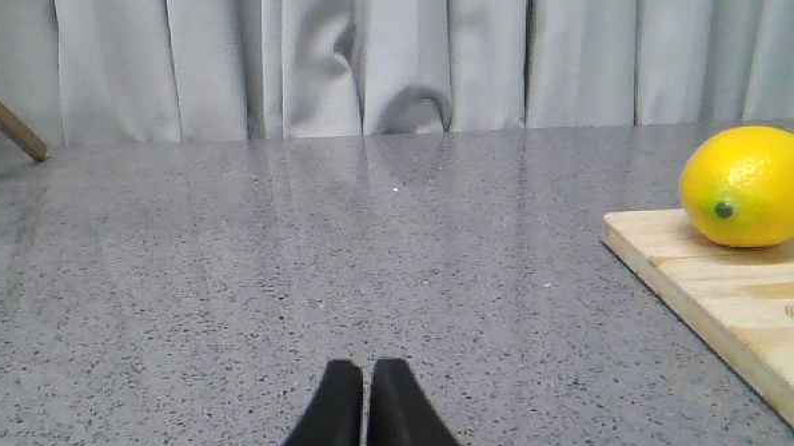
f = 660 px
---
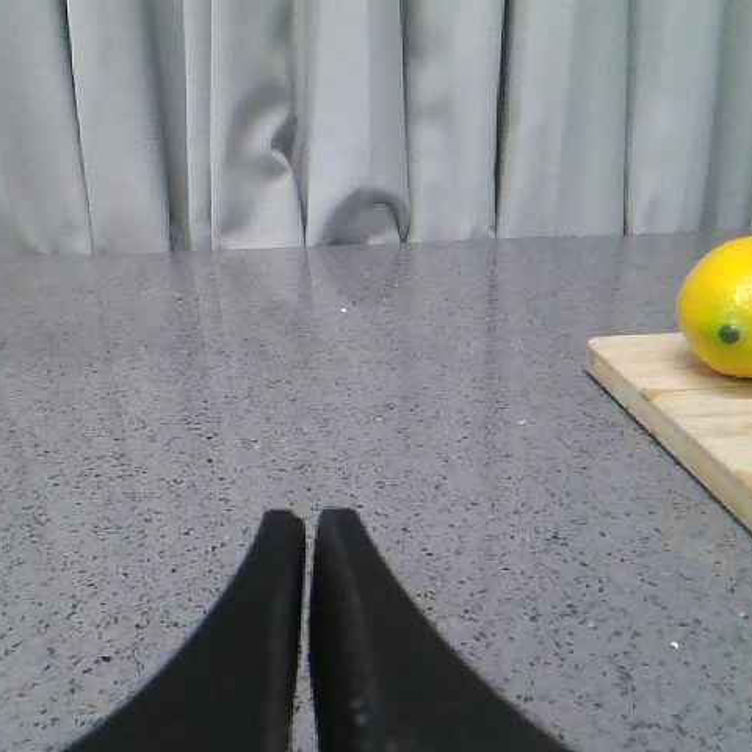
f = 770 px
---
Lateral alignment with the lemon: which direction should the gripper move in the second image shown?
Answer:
right
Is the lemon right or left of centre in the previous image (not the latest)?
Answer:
right
